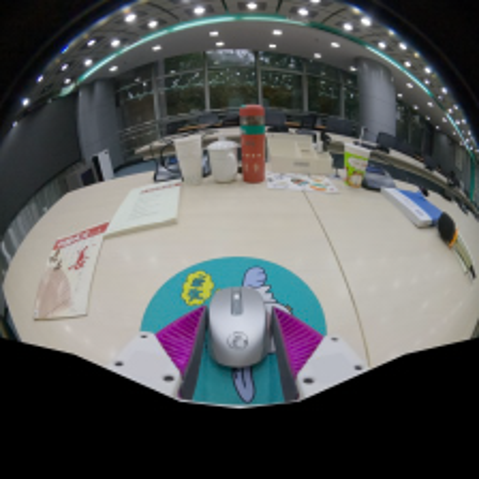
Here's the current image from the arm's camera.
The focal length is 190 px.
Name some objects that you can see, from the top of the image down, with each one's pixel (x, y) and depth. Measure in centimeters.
red thermos bottle: [251, 116], 40.5 cm
white paper cup: [189, 148], 46.2 cm
beige box: [287, 152], 58.3 cm
white ceramic mug: [223, 155], 46.3 cm
green and white cup: [356, 159], 42.4 cm
colorful sticker sheet: [274, 180], 52.8 cm
white notepad: [148, 206], 42.3 cm
teal mouse pad: [193, 287], 24.0 cm

